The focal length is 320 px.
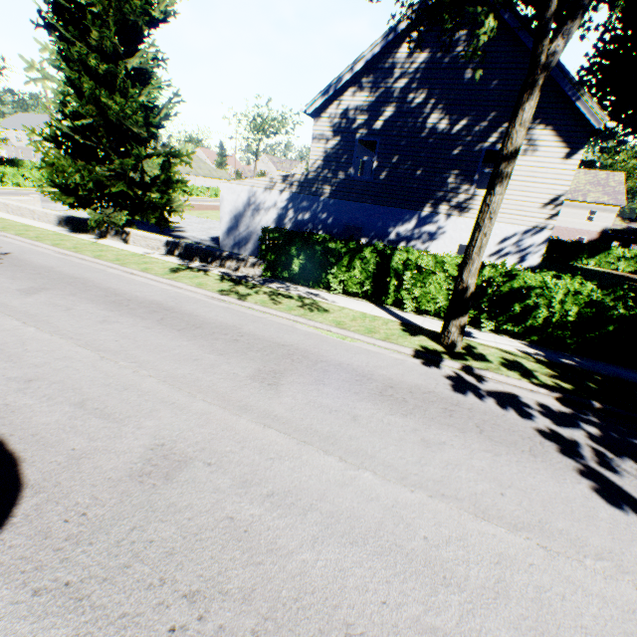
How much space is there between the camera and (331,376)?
705 centimetres

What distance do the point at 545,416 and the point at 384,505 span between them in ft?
15.2

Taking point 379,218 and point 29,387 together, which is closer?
point 29,387

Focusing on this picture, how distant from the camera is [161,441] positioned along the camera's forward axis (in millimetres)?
4758

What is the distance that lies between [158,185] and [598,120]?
18.3 meters

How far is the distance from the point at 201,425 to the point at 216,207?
3731 centimetres

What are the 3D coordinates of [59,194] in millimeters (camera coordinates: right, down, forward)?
(-11817, -5647, 14516)

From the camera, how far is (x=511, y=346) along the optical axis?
977 centimetres

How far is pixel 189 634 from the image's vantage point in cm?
281

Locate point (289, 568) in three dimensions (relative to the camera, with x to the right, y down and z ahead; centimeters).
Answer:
(-31, 267, 339)

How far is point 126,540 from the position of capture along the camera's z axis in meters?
3.45

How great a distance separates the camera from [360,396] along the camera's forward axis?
6.48 m

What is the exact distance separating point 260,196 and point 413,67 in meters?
8.40

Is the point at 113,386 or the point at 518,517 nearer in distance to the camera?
the point at 518,517

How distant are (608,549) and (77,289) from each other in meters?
13.2

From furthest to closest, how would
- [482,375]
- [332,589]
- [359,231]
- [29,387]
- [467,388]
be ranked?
[359,231], [482,375], [467,388], [29,387], [332,589]

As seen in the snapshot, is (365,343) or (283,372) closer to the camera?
(283,372)

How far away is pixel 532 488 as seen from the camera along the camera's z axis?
484cm

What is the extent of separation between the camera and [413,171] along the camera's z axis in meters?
13.1

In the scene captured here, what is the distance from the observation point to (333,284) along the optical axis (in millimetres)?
12617

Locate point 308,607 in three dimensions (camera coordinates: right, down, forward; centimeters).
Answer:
(-10, 281, 310)

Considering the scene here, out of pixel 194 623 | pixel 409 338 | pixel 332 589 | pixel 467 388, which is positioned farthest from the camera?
pixel 409 338

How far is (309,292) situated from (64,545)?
9.89 meters
